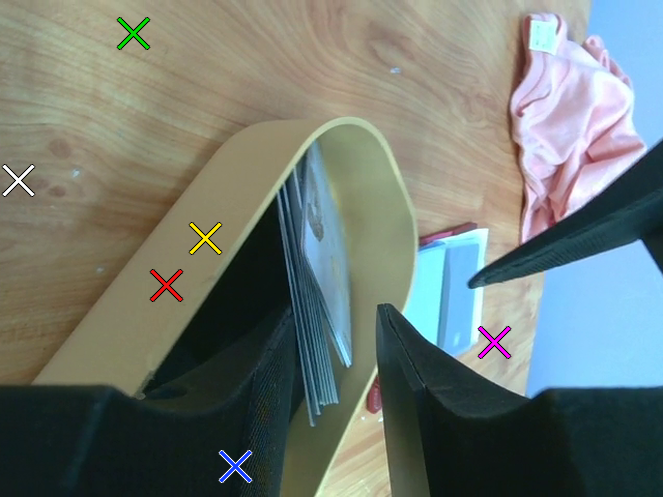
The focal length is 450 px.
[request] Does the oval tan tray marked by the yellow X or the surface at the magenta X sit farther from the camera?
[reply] The surface at the magenta X is farther.
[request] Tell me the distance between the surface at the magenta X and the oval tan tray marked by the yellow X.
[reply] About 45.3 cm.
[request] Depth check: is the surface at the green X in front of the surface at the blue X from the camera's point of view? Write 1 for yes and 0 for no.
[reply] 0
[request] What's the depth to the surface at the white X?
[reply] The surface at the white X sits about 11.2 cm away.
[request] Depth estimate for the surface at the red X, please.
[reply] Maybe 11.4 cm.
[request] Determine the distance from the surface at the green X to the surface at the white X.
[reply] About 5.3 cm.
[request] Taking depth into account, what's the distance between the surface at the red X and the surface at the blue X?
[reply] About 6.4 cm.
